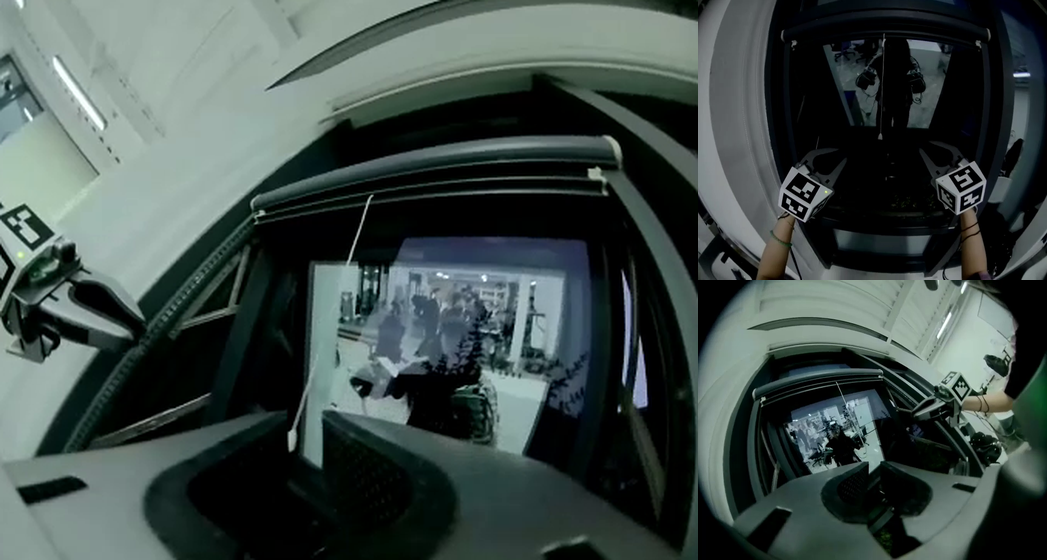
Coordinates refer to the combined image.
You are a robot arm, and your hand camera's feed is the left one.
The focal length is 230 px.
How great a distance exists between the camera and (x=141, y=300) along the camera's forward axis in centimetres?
35.6

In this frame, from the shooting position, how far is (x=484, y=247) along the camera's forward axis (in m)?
0.383

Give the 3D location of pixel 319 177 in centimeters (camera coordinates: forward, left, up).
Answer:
(44.2, 5.4, 20.3)

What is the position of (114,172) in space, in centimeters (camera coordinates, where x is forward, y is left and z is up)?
(31.0, 45.9, 23.7)

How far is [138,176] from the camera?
1.153 ft

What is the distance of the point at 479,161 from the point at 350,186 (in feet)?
0.671

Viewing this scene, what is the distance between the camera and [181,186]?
0.437 m

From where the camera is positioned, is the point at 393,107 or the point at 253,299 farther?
the point at 393,107

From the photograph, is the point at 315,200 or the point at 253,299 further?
the point at 253,299

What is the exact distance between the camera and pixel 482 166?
0.285 meters

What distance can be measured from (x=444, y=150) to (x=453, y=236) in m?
0.135

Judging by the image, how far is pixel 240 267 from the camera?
1.726 feet

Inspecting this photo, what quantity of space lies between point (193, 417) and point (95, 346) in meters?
0.396

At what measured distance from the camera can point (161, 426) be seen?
346 millimetres

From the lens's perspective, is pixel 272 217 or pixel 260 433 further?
pixel 272 217

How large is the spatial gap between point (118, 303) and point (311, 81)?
3.383ft

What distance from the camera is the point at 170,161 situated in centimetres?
40.8
